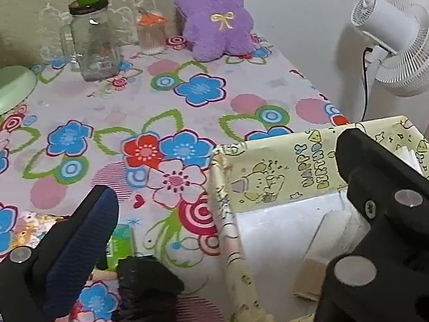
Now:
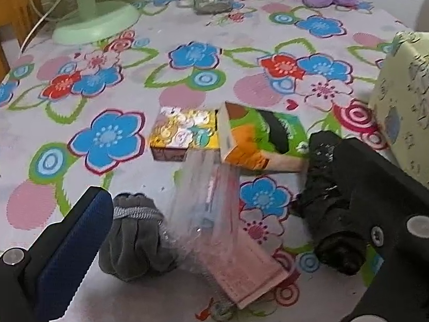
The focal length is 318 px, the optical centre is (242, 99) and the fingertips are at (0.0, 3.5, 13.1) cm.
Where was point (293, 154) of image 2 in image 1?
[113, 271]
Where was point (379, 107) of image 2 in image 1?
[213, 214]
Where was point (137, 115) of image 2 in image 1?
[13, 209]
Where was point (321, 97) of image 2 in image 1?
[170, 190]
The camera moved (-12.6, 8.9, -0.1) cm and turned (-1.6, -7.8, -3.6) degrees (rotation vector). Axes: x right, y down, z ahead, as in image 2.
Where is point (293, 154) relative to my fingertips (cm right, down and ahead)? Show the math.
Match in image 1: (113, 271)
Lens distortion: too large to triangulate
Depth: about 24.3 cm
Right of the camera = (x - centre x) * depth / focal length = (293 - 242) * 24.3 / 318 = 3.9 cm
Down from the camera = (y - centre y) * depth / focal length = (154 - 99) * 24.3 / 318 = 4.2 cm
From the fingertips = (right, down, depth) - fingertips = (3.9, 4.2, 24.3) - (0.0, 3.5, 13.1) = (3.9, 0.7, 11.2) cm
Between the fingers? no
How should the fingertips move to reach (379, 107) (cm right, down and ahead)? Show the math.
Match in image 1: (213, 214)
Lens distortion: too large to triangulate
Depth: about 28.4 cm
Right of the camera: about 13.1 cm
Down from the camera: about 0.8 cm
From the fingertips = (right, down, depth) - fingertips = (13.1, 0.8, 28.4) - (0.0, 3.5, 13.1) = (13.1, -2.7, 15.3) cm
Between the fingers? no
